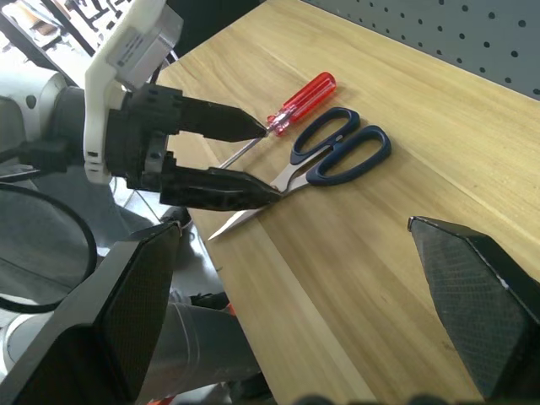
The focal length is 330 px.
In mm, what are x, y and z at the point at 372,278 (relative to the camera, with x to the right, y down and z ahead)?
(75, 53, 230)

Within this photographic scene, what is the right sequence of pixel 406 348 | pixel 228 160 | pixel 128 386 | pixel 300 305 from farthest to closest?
pixel 228 160
pixel 300 305
pixel 406 348
pixel 128 386

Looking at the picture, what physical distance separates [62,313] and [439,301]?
0.088m

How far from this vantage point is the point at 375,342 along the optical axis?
0.209m

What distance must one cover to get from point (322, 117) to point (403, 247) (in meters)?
0.155

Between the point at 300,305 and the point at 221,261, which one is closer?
the point at 300,305

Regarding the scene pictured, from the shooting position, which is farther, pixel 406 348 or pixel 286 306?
pixel 286 306

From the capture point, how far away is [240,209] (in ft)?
0.833

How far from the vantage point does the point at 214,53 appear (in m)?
0.517

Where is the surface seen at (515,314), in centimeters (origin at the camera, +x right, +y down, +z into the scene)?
(4.7, 2.1, 6.1)

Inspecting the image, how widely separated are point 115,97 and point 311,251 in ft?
0.564

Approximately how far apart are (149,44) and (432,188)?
0.700 ft

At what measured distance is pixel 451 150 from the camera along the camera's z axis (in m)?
0.260

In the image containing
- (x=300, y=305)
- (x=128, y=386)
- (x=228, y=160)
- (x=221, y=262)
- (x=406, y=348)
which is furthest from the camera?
(x=228, y=160)

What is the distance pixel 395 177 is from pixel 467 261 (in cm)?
20.3

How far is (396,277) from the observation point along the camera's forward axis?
22.4cm

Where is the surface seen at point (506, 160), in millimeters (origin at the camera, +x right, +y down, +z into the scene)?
(177, -31, 239)

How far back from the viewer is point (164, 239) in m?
0.093

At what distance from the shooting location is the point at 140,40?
0.167 m

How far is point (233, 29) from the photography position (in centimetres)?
54.0

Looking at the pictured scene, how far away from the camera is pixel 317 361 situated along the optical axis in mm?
216

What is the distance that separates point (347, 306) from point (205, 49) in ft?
1.545

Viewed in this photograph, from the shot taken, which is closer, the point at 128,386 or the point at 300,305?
the point at 128,386
